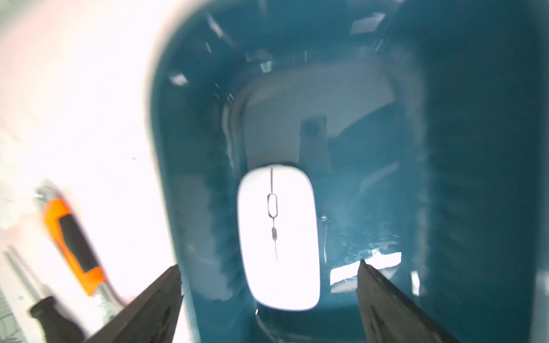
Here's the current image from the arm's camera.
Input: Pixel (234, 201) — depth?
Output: About 0.163m from the camera.
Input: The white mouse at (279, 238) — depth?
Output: About 0.141m from the camera.
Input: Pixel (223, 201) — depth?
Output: About 0.151m from the camera.
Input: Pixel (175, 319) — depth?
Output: About 0.091m from the camera.
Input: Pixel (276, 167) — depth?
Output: About 0.149m from the camera.
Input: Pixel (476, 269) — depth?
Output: About 0.102m from the camera.
